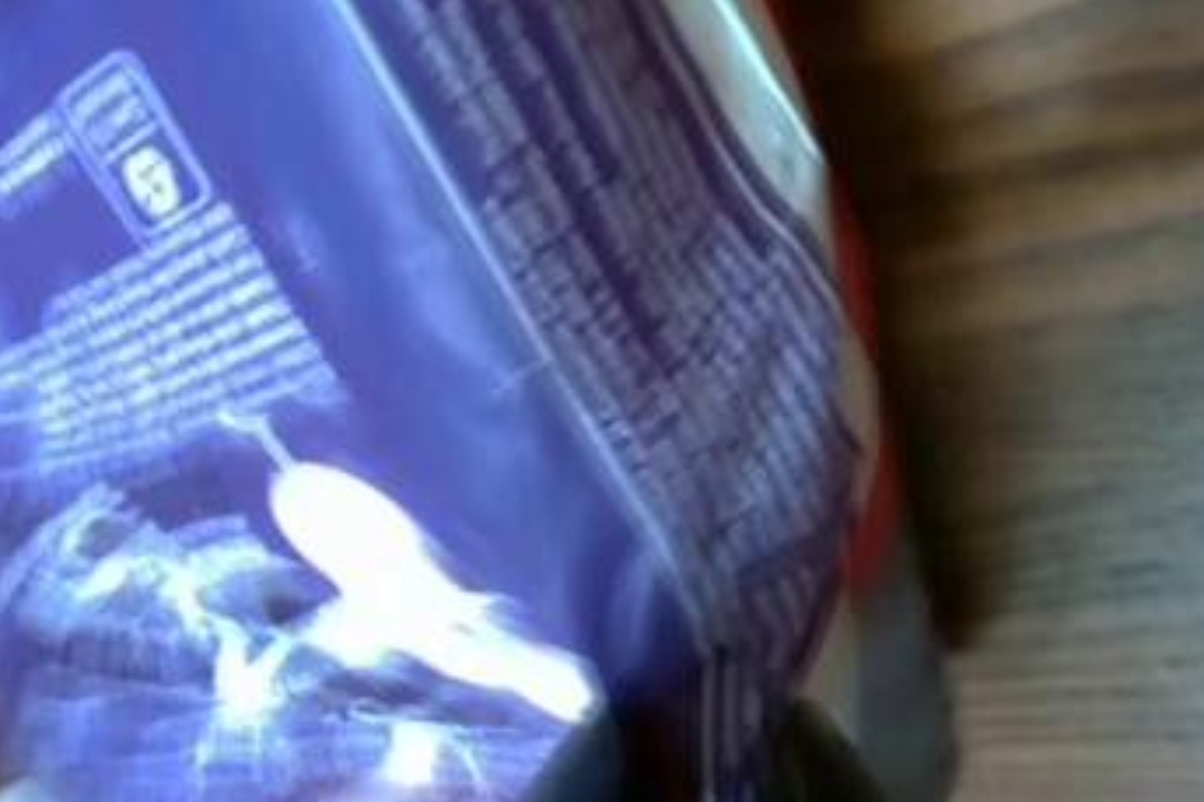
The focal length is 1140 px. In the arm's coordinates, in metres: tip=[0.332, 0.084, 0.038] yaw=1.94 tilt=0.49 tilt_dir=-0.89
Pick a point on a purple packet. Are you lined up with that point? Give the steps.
Purple packet: at (257, 316)
Going straight down, the gripper lands at: (893, 440)
Offset right in the image ≈ -0.037 m
Offset up in the image ≈ 0.034 m
Image right, in the arm's axes = (cos(yaw), sin(yaw)) = (cos(1.94), sin(1.94)) = (-0.361, 0.933)
Image up, in the arm's axes = (-sin(yaw), cos(yaw)) = (-0.933, -0.361)
Move = offset right * image right + offset up * image up = -0.037 * (-0.361, 0.933) + 0.034 * (-0.933, -0.361) = (-0.018, -0.047) m
New position = tip + move = (0.332, 0.084) + (-0.018, -0.047) = (0.314, 0.037) m
Length of the move = sqrt((-0.018)^2 + (-0.047)^2) = 0.050 m
Lined up (within 0.02 m)? 0.050 >= 0.02, so no
